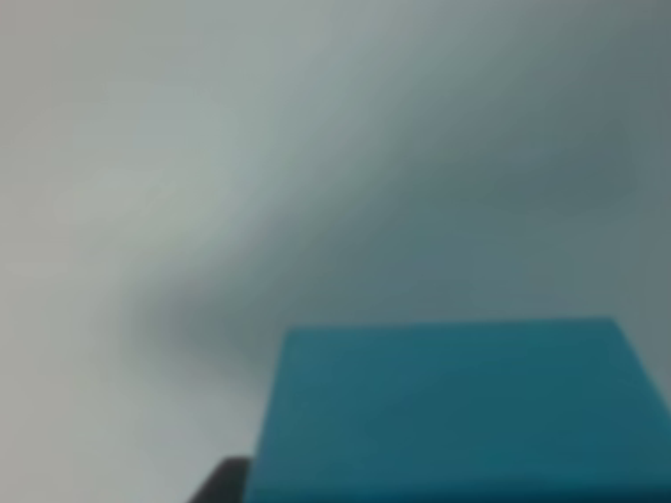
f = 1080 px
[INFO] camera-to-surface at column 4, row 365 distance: 0.180 meters
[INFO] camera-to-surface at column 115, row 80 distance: 0.171 meters
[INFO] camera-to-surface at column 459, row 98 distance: 0.169 meters
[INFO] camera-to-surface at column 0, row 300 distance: 0.178 meters
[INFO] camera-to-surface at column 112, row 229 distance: 0.175 meters
